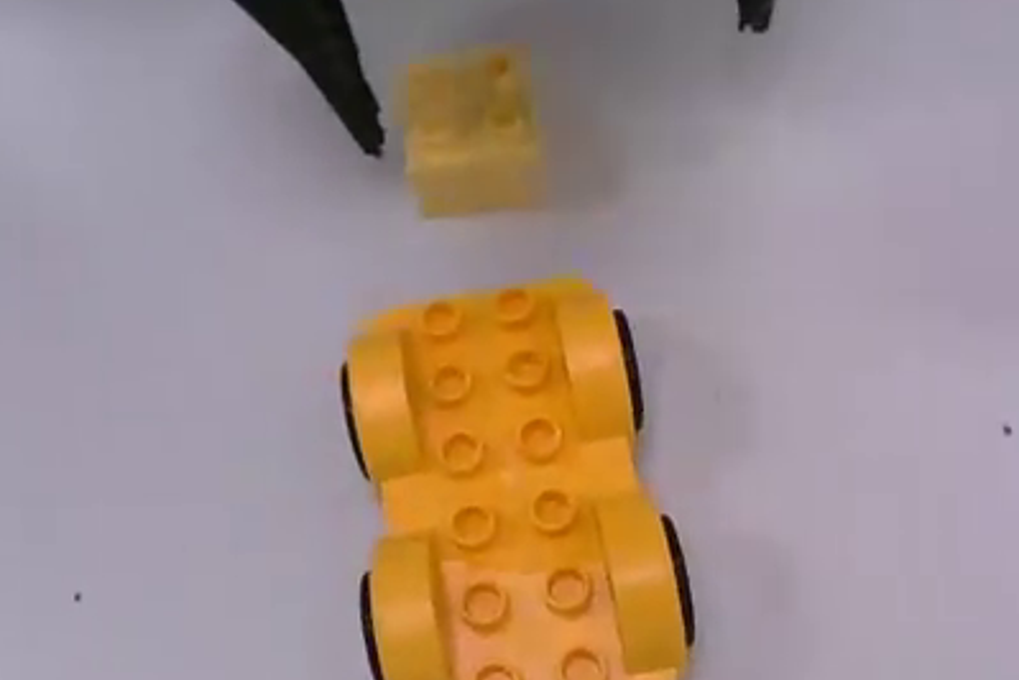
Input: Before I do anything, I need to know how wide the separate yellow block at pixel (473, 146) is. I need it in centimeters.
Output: 3.2
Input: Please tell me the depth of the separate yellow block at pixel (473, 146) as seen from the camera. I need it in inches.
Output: 9.3
